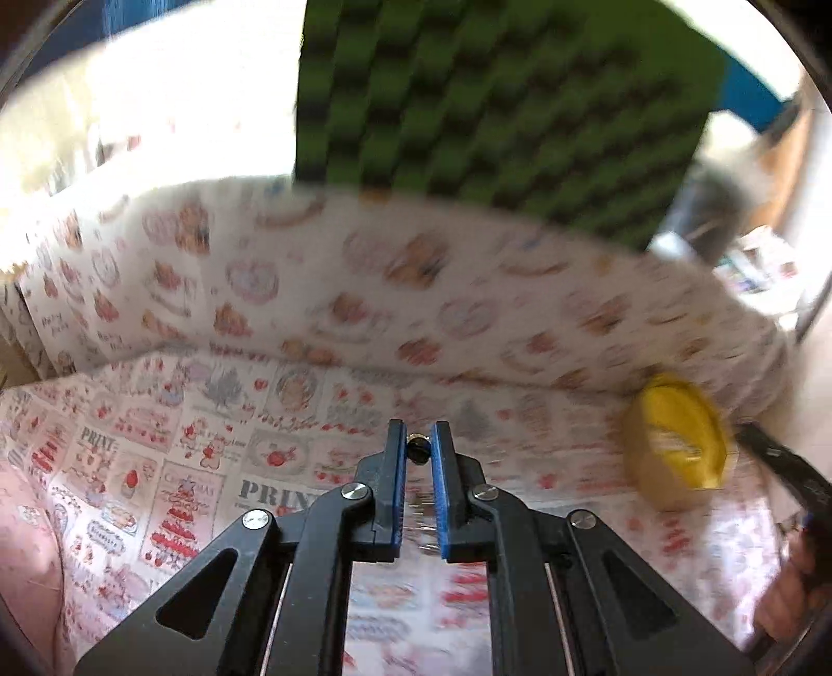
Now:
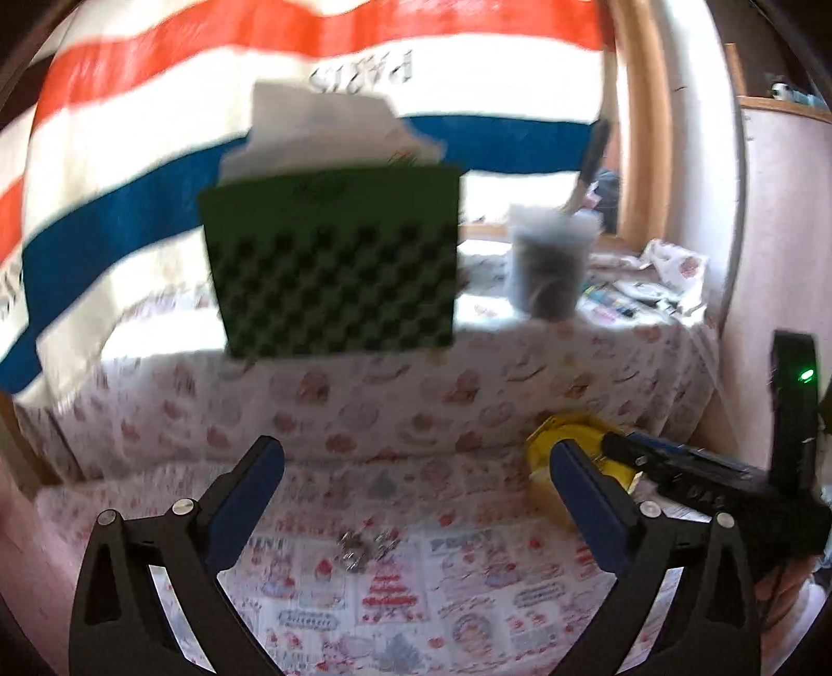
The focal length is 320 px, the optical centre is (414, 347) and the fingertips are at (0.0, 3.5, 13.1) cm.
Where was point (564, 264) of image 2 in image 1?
[730, 213]
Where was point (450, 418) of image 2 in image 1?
[571, 347]
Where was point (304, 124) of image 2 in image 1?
out of view
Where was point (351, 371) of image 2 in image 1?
[493, 246]
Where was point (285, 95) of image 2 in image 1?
out of view
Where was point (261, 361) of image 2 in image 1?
[345, 198]
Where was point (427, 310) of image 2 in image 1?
[647, 195]
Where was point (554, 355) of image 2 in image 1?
[696, 308]
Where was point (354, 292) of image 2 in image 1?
[574, 124]
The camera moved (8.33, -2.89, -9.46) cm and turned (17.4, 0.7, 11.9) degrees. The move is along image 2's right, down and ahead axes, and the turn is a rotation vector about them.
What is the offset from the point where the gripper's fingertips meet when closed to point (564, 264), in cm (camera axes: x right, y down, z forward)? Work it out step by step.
In image 1: (730, 213)
Lens distortion: too large to triangulate
Estimated depth ≈ 26.1 cm
Right of the camera ≈ 13.7 cm
Down from the camera ≈ -7.5 cm
From the fingertips = (right, down, depth) − fingertips = (13.7, -7.5, 26.1) − (0.0, 3.5, 13.1) = (13.7, -11.0, 13.0) cm
Would the fingertips close on that exact spot? no
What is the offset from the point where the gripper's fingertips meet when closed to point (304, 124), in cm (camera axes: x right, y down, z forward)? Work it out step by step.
In image 1: out of view, so can't triangulate
Estimated depth ≈ 18.9 cm
Right of the camera ≈ -8.3 cm
Down from the camera ≈ -16.9 cm
From the fingertips = (right, down, depth) − fingertips = (-8.3, -16.9, 18.9) − (0.0, 3.5, 13.1) = (-8.3, -20.4, 5.8) cm
Would the fingertips close on that exact spot? no
